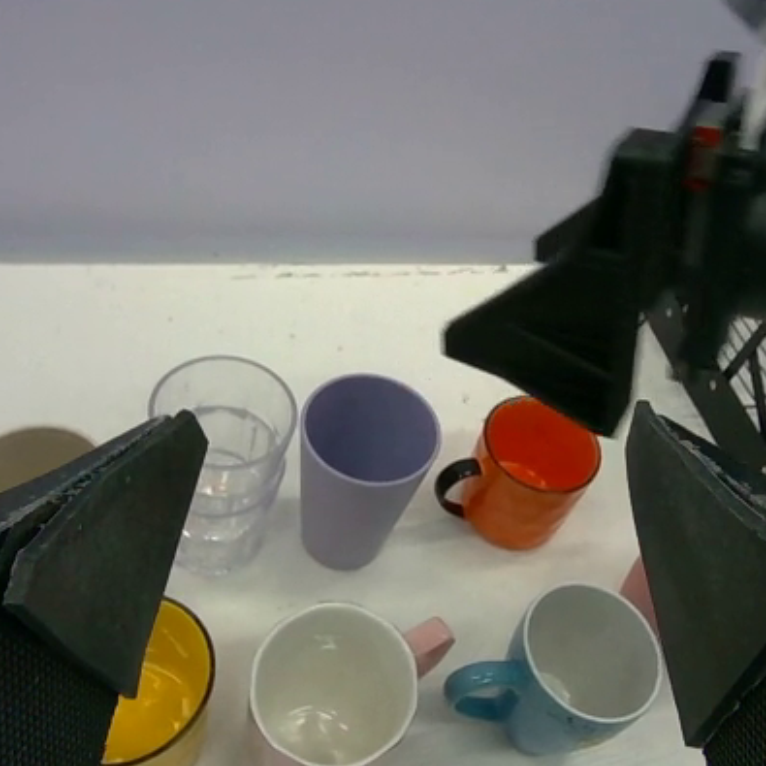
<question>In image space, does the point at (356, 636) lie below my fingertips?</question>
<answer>Yes.</answer>
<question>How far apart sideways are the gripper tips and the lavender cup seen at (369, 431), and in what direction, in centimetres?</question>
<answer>Left by 4.1 centimetres.</answer>
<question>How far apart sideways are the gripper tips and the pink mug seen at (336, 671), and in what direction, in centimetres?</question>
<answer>Left by 5.1 centimetres.</answer>
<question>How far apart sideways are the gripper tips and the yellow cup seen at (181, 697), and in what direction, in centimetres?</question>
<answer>Left by 14.5 centimetres.</answer>
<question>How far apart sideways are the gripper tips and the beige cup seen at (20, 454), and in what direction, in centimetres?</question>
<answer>Left by 23.0 centimetres.</answer>
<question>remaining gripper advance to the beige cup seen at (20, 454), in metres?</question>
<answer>0.159 metres.</answer>
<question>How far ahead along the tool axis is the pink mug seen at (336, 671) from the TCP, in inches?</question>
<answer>2.5 inches.</answer>
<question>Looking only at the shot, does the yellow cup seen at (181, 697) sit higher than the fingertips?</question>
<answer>No.</answer>
